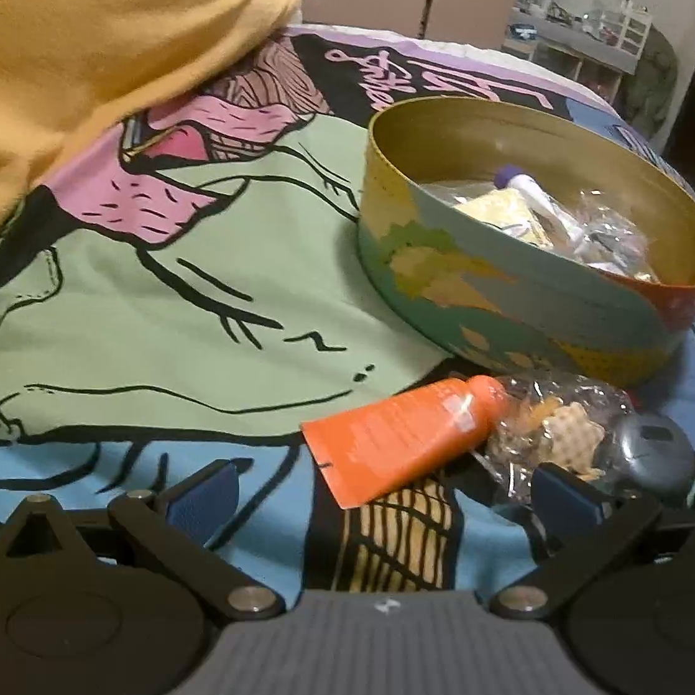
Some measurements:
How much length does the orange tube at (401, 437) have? 8.9 cm.
